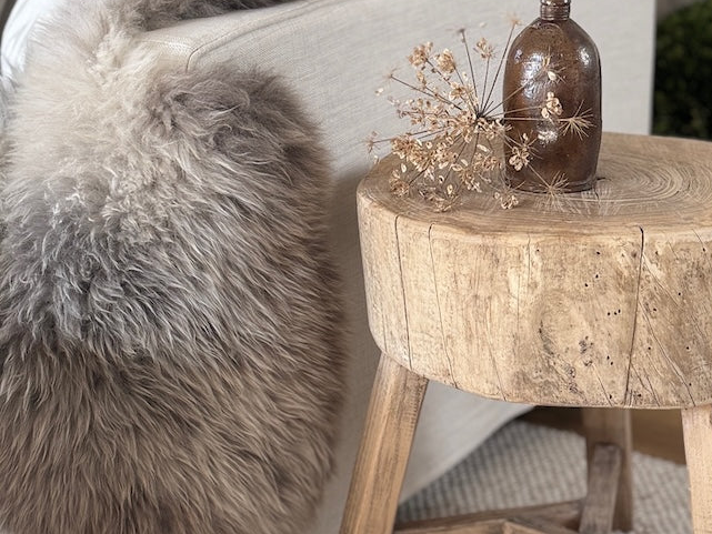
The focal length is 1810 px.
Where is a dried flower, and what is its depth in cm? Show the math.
Pixel: (461, 126)
Edges: (392, 190), (550, 61)
Size in the image = sqrt((550 - 392)^2 + (190 - 61)^2) = 204 px
Physical size: about 20.5 cm
Depth = focal length * physical size / size in the image = 1810 * 20.5 / 204 = 181.9 cm
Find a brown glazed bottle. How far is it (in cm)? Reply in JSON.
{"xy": [570, 92], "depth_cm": 178.5}
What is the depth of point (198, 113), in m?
1.78
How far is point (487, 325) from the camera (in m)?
1.72
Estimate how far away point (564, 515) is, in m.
2.11
